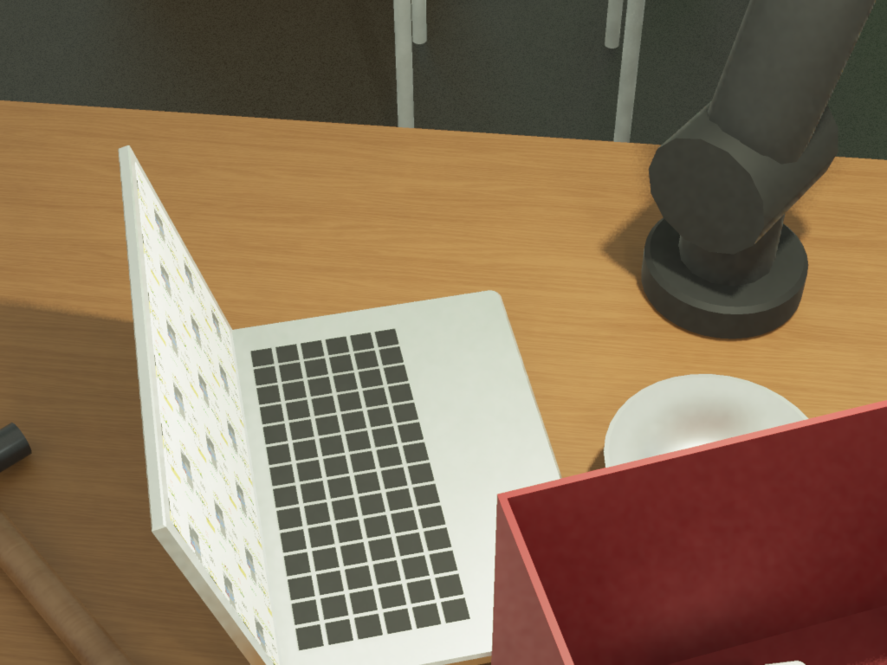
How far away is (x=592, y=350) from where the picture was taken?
1109mm

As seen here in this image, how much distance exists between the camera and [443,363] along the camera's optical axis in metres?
1.084

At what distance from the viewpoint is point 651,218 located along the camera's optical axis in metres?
1.211

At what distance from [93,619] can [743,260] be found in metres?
0.533

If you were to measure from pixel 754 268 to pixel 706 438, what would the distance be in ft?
0.485

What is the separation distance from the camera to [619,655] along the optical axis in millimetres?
889

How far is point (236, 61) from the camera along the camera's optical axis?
283.1 cm

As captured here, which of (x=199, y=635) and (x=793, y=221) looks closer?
(x=199, y=635)

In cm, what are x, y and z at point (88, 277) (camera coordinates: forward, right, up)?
(116.7, -28.6, 4.4)

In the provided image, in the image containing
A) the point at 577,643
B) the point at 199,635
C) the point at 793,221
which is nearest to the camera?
the point at 577,643

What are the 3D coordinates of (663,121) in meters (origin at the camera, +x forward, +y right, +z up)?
(2.693, 0.408, 0.392)

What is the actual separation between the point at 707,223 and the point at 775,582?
28.7 cm

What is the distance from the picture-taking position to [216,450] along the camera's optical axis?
921 millimetres

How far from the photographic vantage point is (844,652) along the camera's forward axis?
92.2cm

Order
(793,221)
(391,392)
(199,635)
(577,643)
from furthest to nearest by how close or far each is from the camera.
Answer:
(793,221) → (391,392) → (199,635) → (577,643)

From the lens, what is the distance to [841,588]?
91.1 centimetres

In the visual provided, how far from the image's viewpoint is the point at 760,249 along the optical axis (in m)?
1.084

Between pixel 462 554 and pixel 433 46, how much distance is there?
6.643 ft

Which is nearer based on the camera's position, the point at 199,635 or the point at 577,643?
the point at 577,643

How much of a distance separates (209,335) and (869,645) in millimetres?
488

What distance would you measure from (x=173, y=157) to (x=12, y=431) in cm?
34.1

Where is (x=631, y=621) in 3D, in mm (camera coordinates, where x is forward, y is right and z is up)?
(864, 112, -172)

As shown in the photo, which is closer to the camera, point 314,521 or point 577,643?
point 577,643
